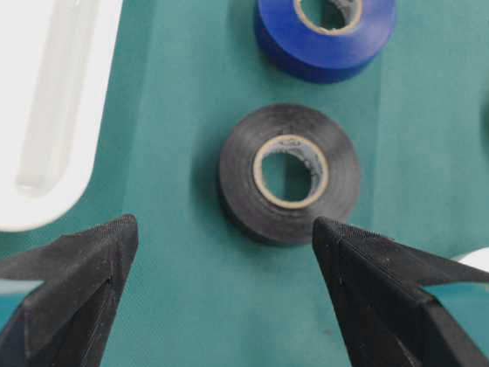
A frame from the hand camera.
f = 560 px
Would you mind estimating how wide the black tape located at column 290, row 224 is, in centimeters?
7.0 cm
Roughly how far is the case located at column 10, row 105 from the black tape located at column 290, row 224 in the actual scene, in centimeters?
15.0 cm
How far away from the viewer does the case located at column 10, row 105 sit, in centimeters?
27.6 cm
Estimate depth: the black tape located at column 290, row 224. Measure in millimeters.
264 mm
